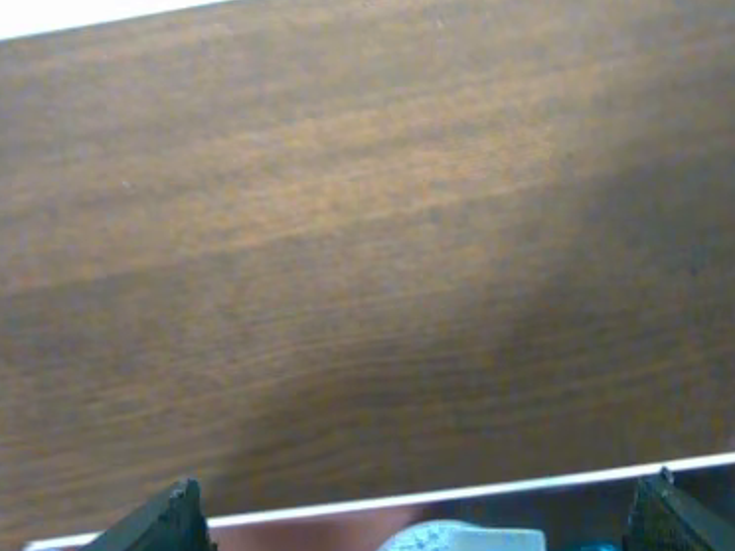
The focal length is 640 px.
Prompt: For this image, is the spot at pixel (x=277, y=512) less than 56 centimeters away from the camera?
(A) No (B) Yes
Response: B

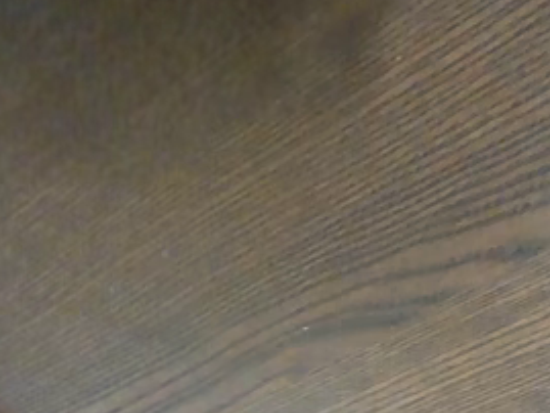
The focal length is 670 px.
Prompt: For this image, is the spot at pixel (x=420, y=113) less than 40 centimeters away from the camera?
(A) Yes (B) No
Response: A

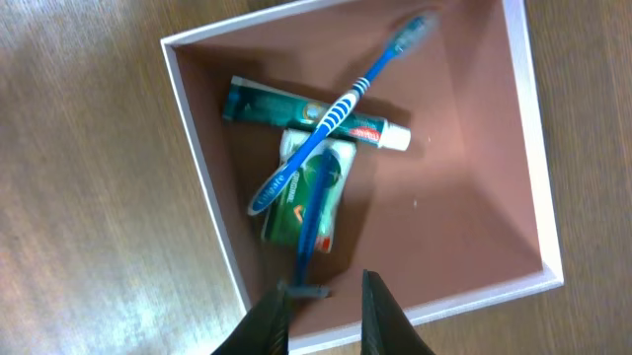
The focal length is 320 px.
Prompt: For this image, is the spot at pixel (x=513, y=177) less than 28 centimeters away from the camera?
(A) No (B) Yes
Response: B

